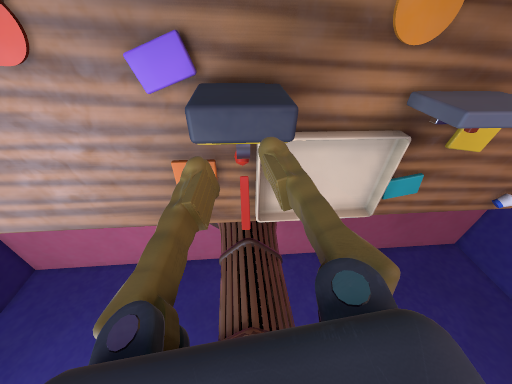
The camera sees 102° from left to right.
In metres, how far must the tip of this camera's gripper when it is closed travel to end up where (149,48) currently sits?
0.292

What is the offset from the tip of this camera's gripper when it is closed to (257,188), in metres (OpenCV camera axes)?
(0.015, 0.008, 0.311)

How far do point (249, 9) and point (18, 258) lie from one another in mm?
2439

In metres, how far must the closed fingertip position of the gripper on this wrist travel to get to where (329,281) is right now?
0.093

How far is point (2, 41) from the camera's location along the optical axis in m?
0.288

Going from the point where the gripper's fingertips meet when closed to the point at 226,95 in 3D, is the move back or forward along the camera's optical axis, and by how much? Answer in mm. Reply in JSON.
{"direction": "forward", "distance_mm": 145}

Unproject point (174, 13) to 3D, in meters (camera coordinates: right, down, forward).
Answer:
(-0.114, -0.249, 0.289)

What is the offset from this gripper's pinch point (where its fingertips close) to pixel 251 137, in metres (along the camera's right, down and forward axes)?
(0.006, -0.055, 0.136)

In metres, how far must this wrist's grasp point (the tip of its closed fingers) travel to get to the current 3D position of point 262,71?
0.279

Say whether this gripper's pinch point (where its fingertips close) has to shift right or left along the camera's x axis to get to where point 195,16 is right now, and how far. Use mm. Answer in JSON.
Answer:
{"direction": "left", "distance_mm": 74}

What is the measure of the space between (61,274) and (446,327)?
303.6 cm

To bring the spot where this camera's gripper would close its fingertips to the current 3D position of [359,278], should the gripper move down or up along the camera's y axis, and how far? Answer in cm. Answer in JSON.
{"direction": "down", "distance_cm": 3.8}

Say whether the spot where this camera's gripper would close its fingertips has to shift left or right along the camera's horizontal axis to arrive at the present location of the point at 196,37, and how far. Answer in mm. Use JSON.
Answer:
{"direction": "left", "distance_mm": 77}

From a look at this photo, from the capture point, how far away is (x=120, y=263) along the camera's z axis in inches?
71.80

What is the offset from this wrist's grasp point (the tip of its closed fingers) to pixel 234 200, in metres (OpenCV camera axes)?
(-0.041, 0.037, 0.378)

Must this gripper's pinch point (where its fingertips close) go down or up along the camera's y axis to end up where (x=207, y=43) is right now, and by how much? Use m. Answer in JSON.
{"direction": "up", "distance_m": 0.208}

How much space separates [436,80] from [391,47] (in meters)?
0.118

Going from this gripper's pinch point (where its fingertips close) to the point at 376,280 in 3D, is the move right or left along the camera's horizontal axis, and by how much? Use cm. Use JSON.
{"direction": "right", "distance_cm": 4.3}

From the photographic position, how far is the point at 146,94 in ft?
1.146

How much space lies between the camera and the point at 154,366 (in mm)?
41
